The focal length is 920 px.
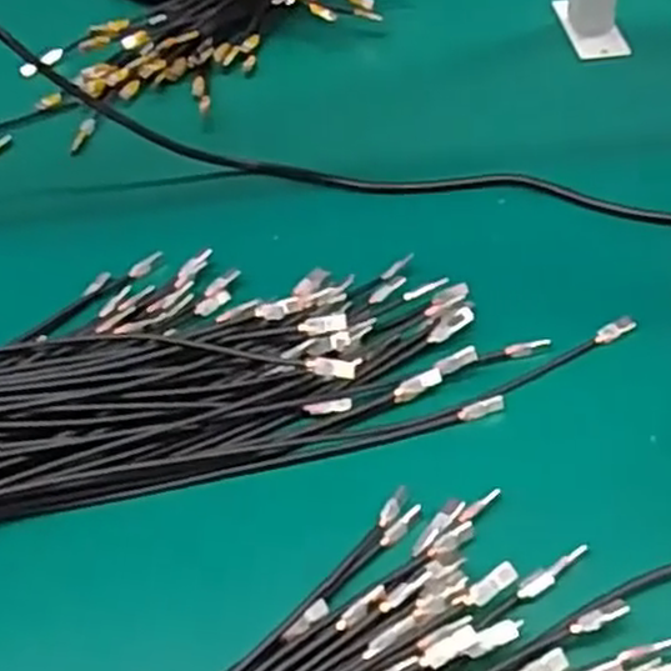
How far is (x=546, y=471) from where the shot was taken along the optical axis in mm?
436

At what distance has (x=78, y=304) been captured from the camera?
21.85 inches

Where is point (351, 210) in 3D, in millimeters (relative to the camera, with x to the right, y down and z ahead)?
(11, -82, 599)

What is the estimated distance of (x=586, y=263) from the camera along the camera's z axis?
0.54 m

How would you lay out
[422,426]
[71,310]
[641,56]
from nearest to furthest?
[422,426] → [71,310] → [641,56]

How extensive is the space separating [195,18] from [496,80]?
0.858 ft

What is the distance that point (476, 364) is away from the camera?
1.576ft

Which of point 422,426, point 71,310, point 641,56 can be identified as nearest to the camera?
point 422,426

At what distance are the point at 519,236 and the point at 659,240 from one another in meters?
0.08

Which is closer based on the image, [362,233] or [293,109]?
[362,233]

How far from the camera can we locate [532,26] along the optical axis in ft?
2.41

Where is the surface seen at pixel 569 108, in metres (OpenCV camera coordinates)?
(0.173, -0.168, 0.670)

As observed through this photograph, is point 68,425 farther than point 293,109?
No

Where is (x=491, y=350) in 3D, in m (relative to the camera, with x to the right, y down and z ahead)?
(0.083, 0.008, 0.488)

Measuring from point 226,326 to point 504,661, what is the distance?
221mm

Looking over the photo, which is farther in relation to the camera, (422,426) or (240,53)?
(240,53)

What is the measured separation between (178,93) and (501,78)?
0.26 meters

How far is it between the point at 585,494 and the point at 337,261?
0.705ft

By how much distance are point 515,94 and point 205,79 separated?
0.804 feet

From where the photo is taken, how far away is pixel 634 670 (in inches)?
13.70

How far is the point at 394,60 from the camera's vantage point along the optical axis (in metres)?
0.73

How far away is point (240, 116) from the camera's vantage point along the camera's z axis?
696 mm

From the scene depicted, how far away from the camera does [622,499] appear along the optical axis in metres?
0.42
